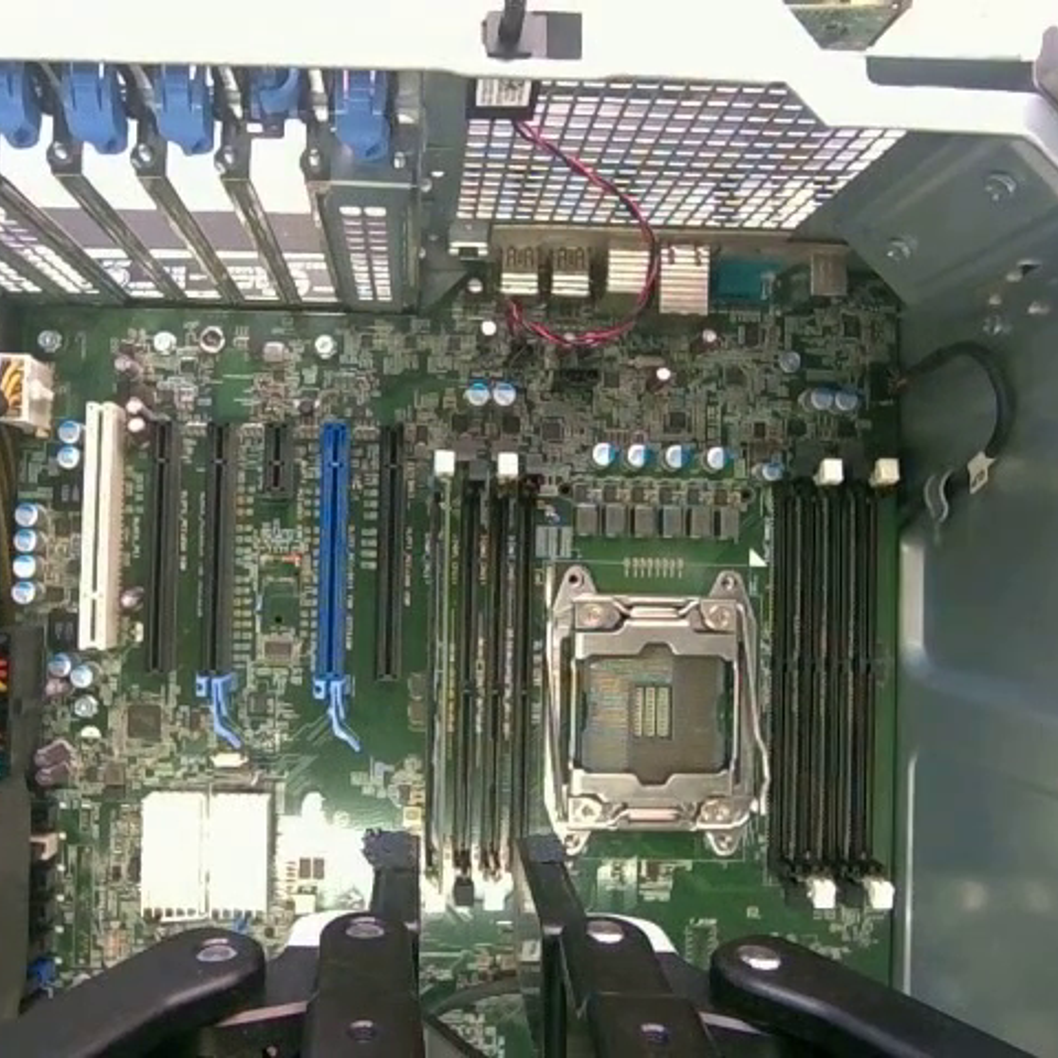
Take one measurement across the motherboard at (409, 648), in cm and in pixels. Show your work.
Real size ≈ 30.9 cm
Opposite edges: (51, 667), (894, 623)
Size in pixels = sqrt((894 - 51)^2 + (667 - 623)^2) = 844 px
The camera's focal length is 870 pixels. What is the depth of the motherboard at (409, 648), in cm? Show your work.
Distance = focal length * real size / size in pixels = 870 * 30.9 / 844 = 31.9 cm
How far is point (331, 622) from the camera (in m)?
0.312
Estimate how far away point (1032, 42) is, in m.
0.188
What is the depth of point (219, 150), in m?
0.211
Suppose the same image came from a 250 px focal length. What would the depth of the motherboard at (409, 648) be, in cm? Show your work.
Distance = focal length * real size / size in pixels = 250 * 30.9 / 844 = 9.2 cm
